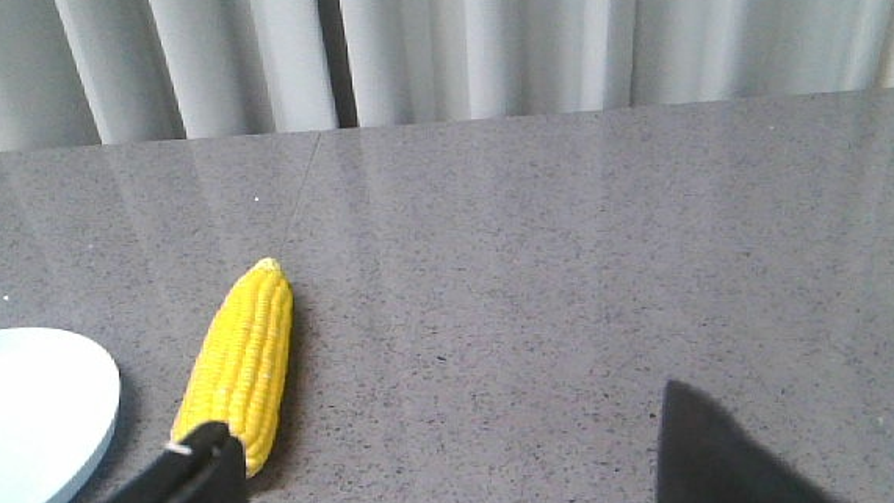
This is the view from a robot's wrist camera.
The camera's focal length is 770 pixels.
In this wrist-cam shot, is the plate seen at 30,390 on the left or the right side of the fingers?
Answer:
left
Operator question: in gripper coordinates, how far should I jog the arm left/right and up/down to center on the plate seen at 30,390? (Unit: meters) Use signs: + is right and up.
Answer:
-0.250, -0.165
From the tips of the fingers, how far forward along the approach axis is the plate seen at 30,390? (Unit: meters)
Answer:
0.307
